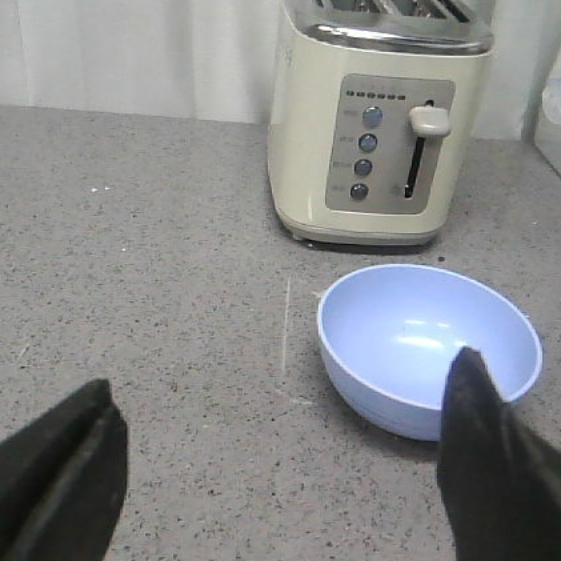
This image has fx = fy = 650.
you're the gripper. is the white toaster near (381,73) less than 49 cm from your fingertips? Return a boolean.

true

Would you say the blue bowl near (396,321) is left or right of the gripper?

right

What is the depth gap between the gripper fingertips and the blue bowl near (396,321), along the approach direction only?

about 32 cm

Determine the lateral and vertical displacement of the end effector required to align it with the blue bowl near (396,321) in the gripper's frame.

right 7 cm, down 11 cm

